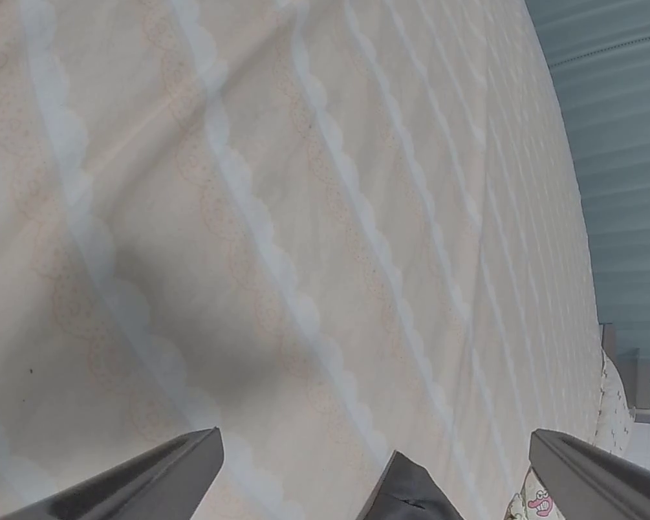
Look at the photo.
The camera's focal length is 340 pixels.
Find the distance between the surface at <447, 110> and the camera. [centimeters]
The estimated depth of the surface at <447, 110> from the camera is 31.7 cm.

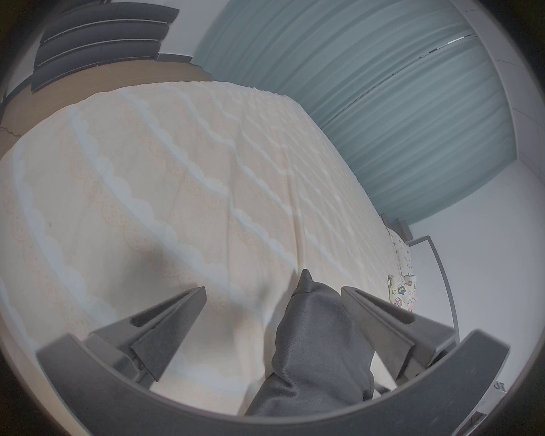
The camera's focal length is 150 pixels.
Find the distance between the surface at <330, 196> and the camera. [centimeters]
The estimated depth of the surface at <330, 196> from the camera is 39.4 cm.

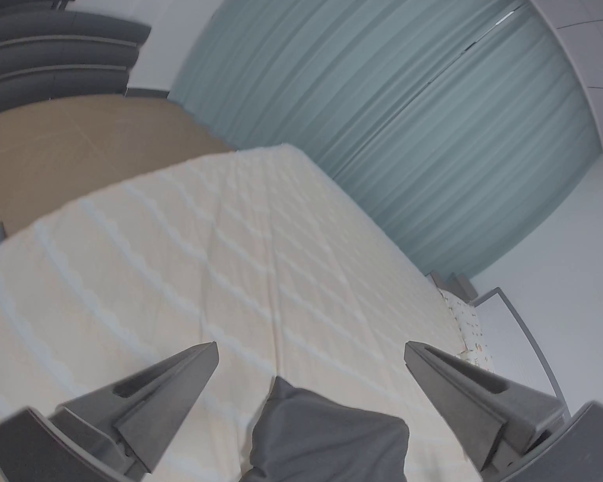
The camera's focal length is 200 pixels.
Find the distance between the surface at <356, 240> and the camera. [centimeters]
The estimated depth of the surface at <356, 240> from the camera is 80.3 cm.

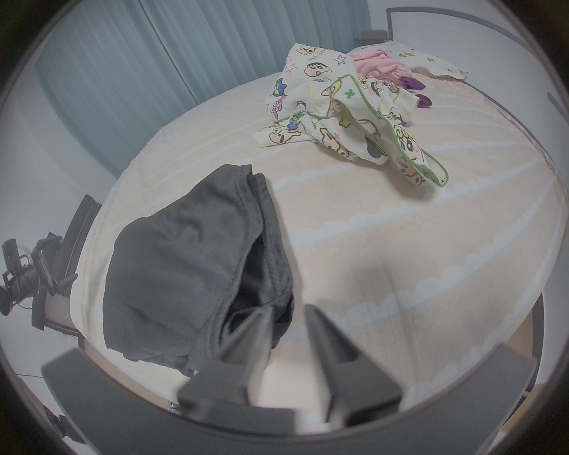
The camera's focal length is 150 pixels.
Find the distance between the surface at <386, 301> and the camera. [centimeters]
The estimated depth of the surface at <386, 301> from the camera is 9.5 cm.

